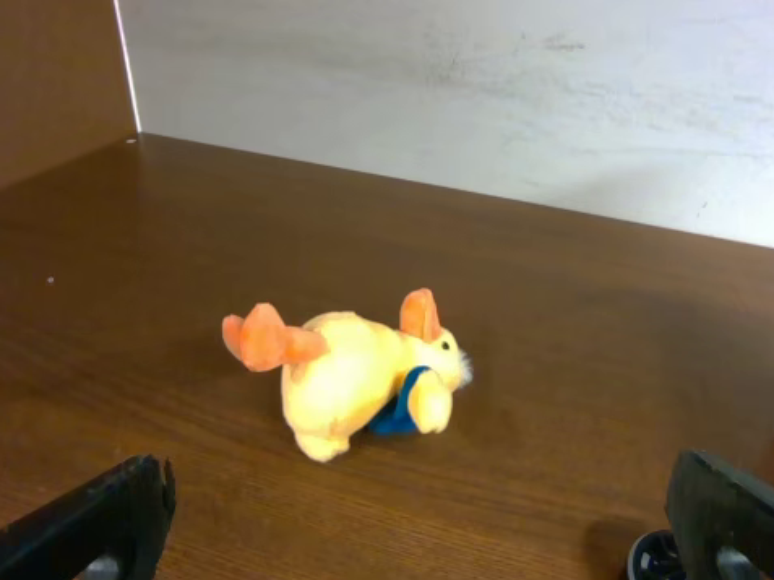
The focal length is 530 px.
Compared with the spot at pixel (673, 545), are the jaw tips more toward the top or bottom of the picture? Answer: The jaw tips are nearer the top of the picture than the spot at pixel (673, 545).
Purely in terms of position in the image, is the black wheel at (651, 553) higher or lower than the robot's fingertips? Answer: In the image, the black wheel at (651, 553) appears lower than the robot's fingertips.
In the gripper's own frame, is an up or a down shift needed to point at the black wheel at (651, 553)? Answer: It's down.
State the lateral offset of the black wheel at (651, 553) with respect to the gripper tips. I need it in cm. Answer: Something like 10.3 cm right.
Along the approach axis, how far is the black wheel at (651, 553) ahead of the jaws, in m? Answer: 0.091 m more.
